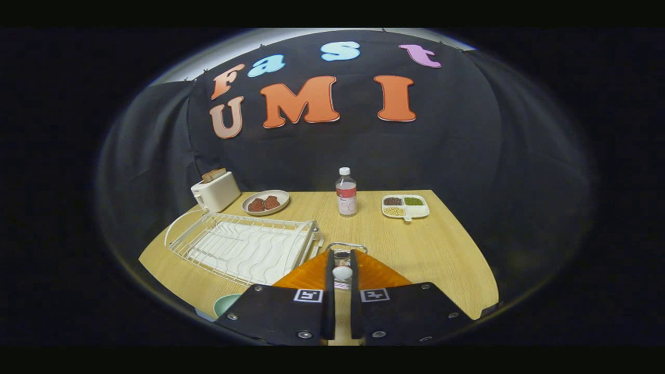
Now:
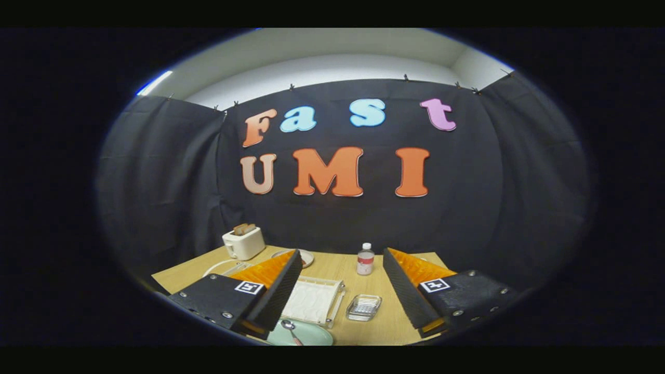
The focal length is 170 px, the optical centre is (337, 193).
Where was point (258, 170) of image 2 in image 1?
[227, 115]
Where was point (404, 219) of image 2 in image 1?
[390, 148]
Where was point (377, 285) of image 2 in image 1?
[364, 229]
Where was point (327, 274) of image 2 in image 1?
[304, 216]
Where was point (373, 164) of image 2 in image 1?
[349, 90]
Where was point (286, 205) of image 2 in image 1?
[257, 142]
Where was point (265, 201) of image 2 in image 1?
[237, 144]
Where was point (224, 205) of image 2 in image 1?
[199, 160]
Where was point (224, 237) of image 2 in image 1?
[193, 188]
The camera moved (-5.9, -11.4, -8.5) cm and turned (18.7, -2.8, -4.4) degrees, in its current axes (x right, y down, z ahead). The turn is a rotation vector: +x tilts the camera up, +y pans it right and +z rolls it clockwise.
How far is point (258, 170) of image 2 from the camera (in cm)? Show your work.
In image 1: (227, 115)
Lens distortion: too large to triangulate
Depth ≈ 89.3 cm
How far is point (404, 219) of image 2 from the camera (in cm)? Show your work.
In image 1: (390, 148)
Lens distortion: too large to triangulate
Depth ≈ 73.6 cm
